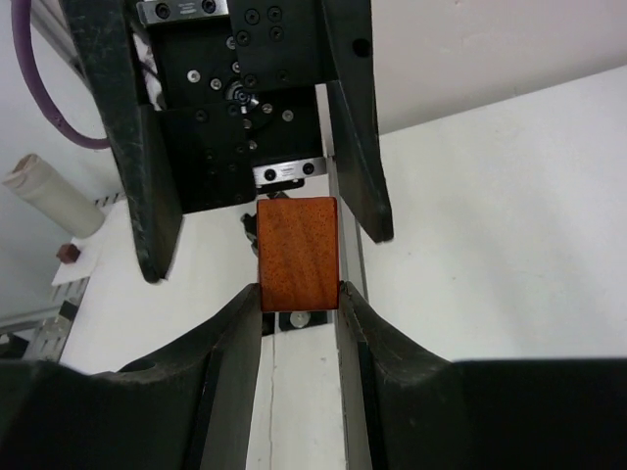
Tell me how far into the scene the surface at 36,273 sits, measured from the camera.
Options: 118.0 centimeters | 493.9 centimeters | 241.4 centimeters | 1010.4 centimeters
118.0 centimeters
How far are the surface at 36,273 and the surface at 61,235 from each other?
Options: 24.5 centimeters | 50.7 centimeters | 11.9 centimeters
24.5 centimeters
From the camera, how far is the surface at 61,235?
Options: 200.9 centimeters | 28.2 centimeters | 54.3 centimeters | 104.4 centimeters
104.4 centimeters
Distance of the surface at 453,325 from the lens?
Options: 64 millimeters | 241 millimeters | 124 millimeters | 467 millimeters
467 millimeters
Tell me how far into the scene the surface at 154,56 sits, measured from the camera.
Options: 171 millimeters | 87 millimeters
171 millimeters
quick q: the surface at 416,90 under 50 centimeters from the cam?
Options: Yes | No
No
